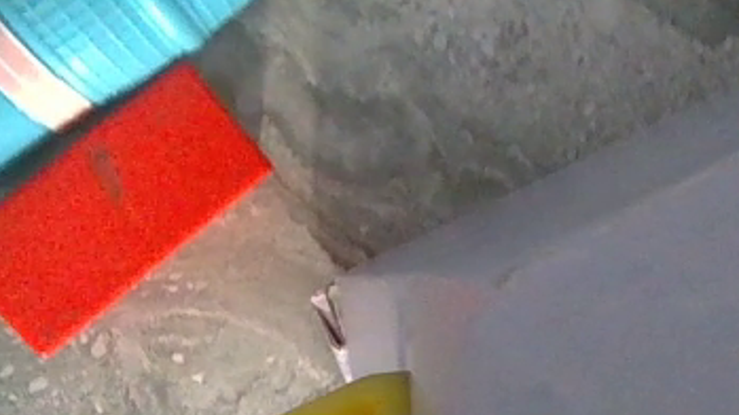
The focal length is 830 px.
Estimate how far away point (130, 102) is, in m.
0.168
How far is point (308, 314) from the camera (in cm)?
20.7
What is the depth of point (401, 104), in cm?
21.2
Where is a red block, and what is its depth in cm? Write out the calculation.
Position in the image: (161, 166)
Edges: (63, 155), (154, 265)
Apparent size = √((154 − 63)² + (265 − 155)²) = 143 px
Actual size ≈ 2.8 cm
Depth = focal length × actual size ÷ apparent size = 830 × 2.8 ÷ 143 = 16.3 cm
